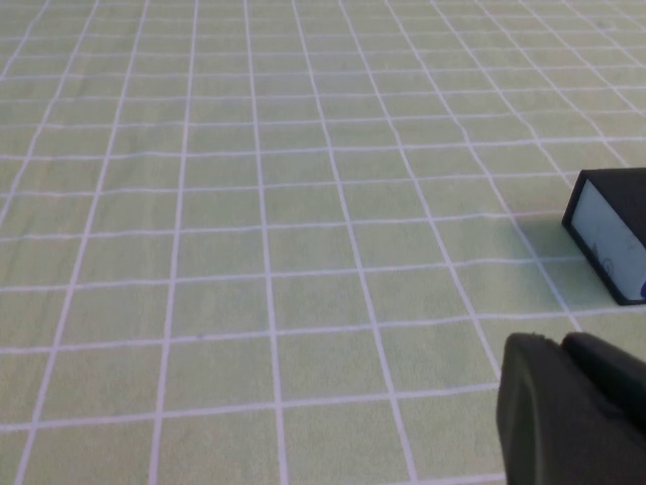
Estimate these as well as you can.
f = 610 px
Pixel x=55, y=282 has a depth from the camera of 307 mm.
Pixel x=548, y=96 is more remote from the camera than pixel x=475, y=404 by 218 mm.
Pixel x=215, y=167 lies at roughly 392 mm from the camera.
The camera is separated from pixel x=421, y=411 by 251 mm.
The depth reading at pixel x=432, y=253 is 328 mm.
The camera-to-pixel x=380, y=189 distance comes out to 375 mm.
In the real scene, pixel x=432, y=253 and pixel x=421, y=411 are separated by 103 mm, point to point.
